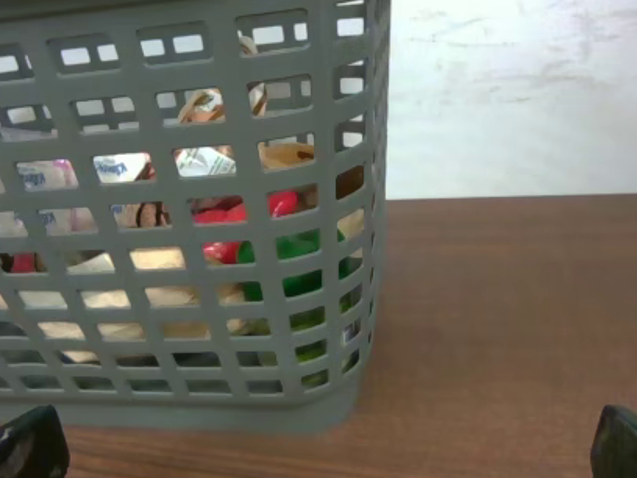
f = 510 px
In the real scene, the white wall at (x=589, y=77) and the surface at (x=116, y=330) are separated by 51.1 centimeters, point to point.
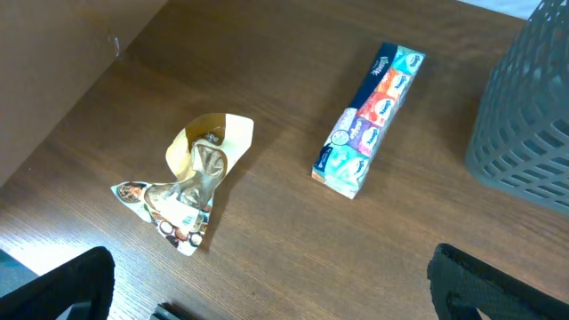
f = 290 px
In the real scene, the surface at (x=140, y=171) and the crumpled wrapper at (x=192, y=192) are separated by 12.5 centimeters, point to point.
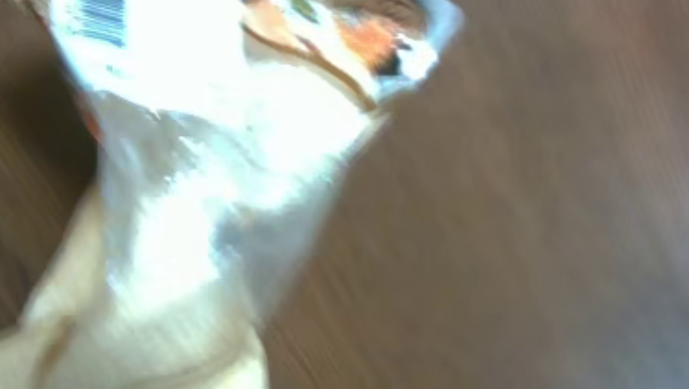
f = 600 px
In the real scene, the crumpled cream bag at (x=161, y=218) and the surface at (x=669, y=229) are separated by 21.5 centimeters, point to point.
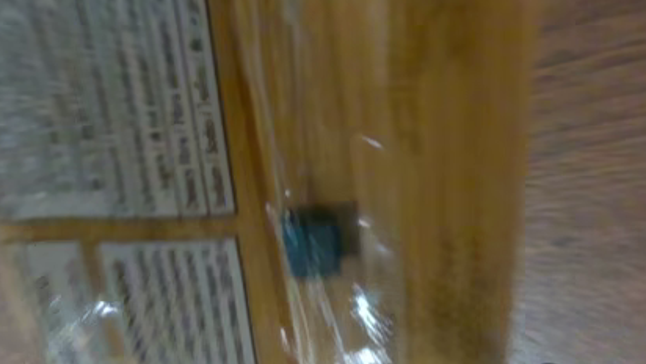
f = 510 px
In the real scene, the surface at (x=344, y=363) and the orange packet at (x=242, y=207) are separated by 2.7 centimeters, point to point.
